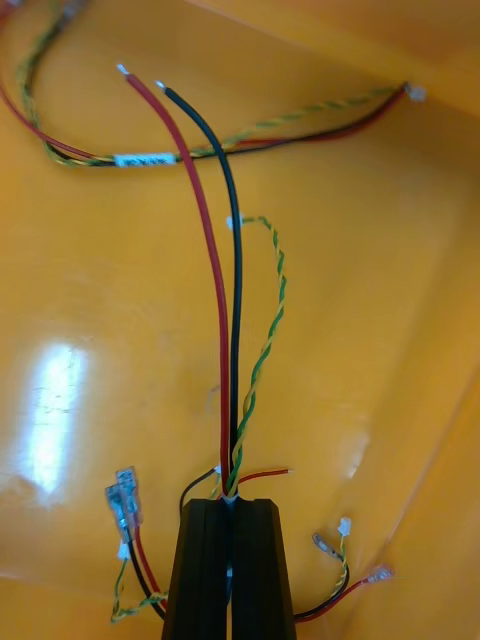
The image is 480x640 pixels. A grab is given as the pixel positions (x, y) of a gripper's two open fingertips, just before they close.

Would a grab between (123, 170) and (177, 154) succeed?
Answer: No

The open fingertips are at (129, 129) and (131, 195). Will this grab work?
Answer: Yes

